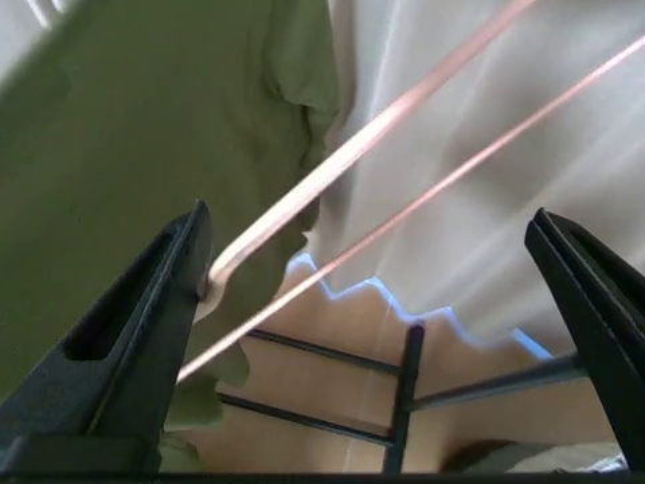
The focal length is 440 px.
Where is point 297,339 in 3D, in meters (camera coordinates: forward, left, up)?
(1.039, 0.057, -0.231)

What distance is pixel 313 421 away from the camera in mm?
985

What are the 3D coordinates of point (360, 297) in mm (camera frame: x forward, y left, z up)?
(1087, -98, -139)

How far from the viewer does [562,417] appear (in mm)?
1028

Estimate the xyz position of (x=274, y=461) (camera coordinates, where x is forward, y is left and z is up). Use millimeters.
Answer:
(960, 103, -483)

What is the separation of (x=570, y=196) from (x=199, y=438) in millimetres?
880

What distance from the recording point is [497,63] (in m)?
0.367

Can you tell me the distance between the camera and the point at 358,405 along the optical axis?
100.7cm

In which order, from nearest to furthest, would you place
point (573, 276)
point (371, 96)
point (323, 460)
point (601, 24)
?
point (573, 276) → point (601, 24) → point (371, 96) → point (323, 460)

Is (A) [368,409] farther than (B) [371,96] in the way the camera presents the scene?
Yes

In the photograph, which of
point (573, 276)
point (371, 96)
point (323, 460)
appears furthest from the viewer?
point (323, 460)

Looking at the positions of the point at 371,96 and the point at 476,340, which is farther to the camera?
the point at 476,340

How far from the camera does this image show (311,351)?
103.6 cm

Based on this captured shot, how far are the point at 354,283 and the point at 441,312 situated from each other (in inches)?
9.29

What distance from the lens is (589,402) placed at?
1.041 m

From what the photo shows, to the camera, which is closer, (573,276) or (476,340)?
(573,276)

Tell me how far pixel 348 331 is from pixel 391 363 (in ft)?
0.421

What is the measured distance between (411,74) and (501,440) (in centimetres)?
93.3

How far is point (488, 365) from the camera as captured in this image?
105.5cm

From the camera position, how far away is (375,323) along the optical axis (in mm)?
1069

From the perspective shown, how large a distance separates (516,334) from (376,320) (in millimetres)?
357

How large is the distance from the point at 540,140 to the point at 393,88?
16.2 cm

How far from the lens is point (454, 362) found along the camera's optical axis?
1051 millimetres
